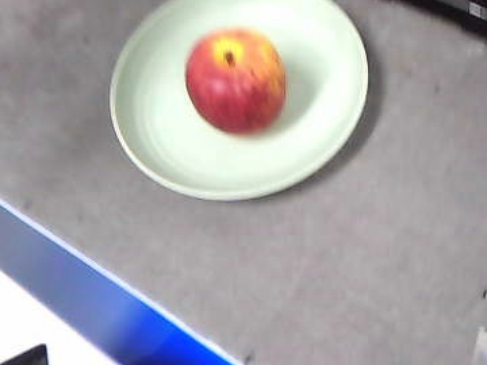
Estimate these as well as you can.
**If the apple and the green plate seen at (195, 158) were moved into a crowded drawer, which would need the larger clear patch, the apple or the green plate seen at (195, 158)?**
The green plate.

**Would a sleeve tailored to the green plate seen at (195, 158) be too loose on the apple?**
Yes.

